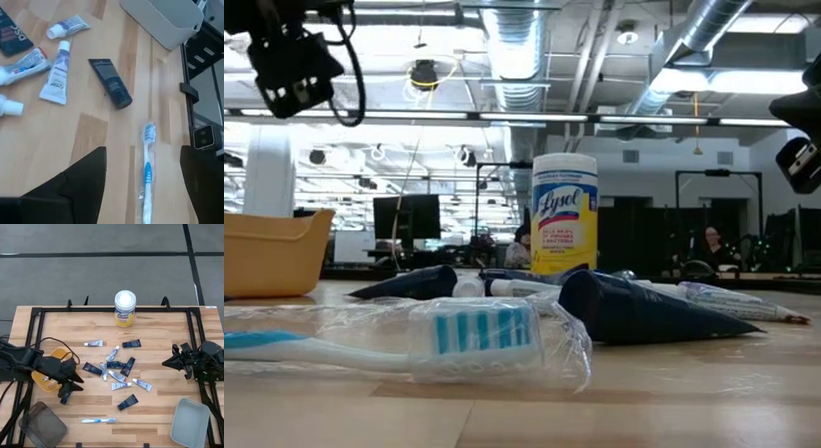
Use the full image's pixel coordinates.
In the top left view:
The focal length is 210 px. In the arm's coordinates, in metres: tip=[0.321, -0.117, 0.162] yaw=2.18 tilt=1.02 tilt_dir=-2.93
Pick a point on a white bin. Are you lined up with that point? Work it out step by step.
White bin: at (164, 18)
Going straight down, the gripper lands at: (55, 200)
Error right in the picture ≈ 0.159 m
Error up in the picture ≈ 0.402 m
Picture right, in the arm's axes = (cos(yaw), sin(yaw)) = (cos(2.18), sin(2.18)) = (-0.572, 0.820)
Picture up, in the arm's axes = (-sin(yaw), cos(yaw)) = (-0.820, -0.572)
Move = error right · picture right + error up · picture up = 0.159 · (-0.572, 0.820) + 0.402 · (-0.820, -0.572) = (-0.421, -0.100) m
New position = tip + move = (0.321, -0.117) + (-0.421, -0.100) = (-0.100, -0.217) m
Distance to move = √((-0.421)² + (-0.100)²) = 0.433 m
Lined up (within 0.02 m)? 0.433 ≥ 0.02, so no
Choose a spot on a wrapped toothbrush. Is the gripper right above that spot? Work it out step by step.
Wrapped toothbrush: at (146, 173)
Going straight down, the gripper lands at: (55, 200)
Error right in the picture ≈ 0.130 m
Error up in the picture ≈ 0.050 m
Picture right, in the arm's axes = (cos(yaw), sin(yaw)) = (cos(2.18), sin(2.18)) = (-0.572, 0.820)
Picture up, in the arm's axes = (-sin(yaw), cos(yaw)) = (-0.820, -0.572)
Move = error right · picture right + error up · picture up = 0.130 · (-0.572, 0.820) + 0.050 · (-0.820, -0.572) = (-0.115, 0.078) m
New position = tip + move = (0.321, -0.117) + (-0.115, 0.078) = (0.206, -0.039) m
Distance to move = √((-0.115)² + 0.078²) = 0.139 m
Lined up (within 0.02 m)? 0.139 ≥ 0.02, so no
